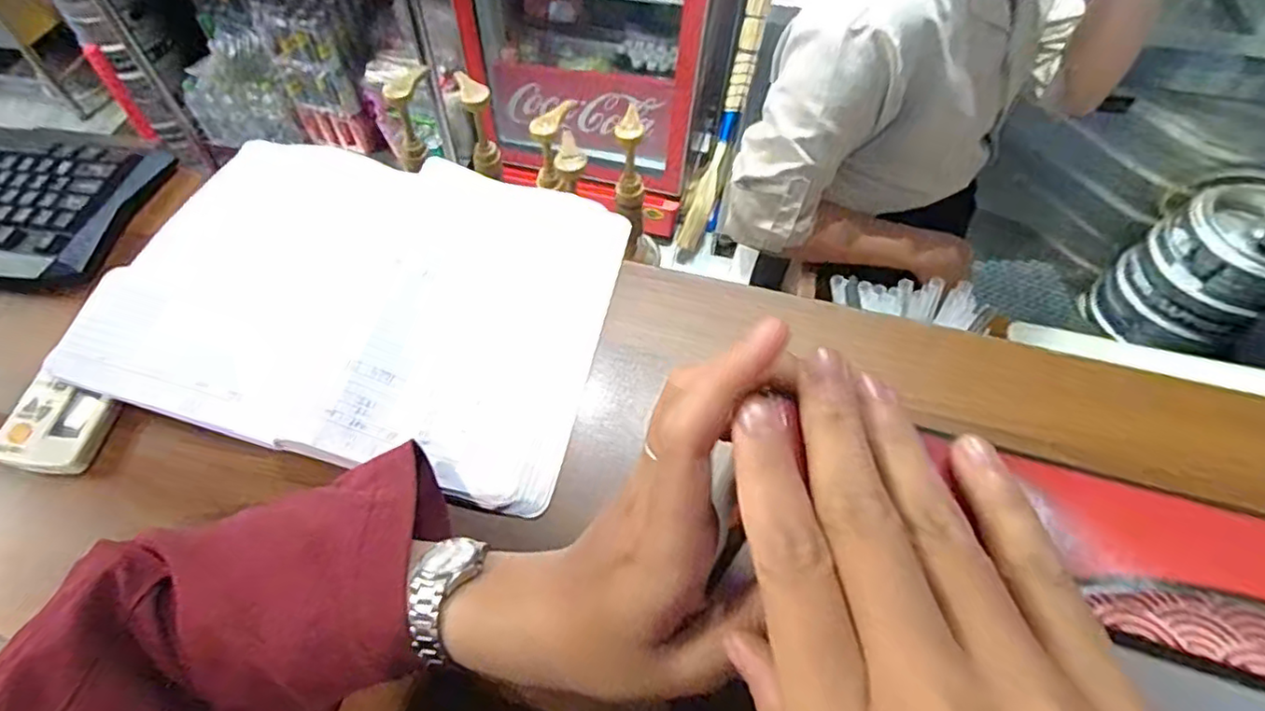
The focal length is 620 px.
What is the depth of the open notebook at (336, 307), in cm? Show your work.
Edges: (91, 292), (573, 426)
Real span ~ 35.5 cm
Apparent span = sqrt((573 - 91)**2 + (426 - 292)**2) = 500 px
Depth = focal length * real span / apparent span = 620 * 35.5 / 500 = 44.0 cm
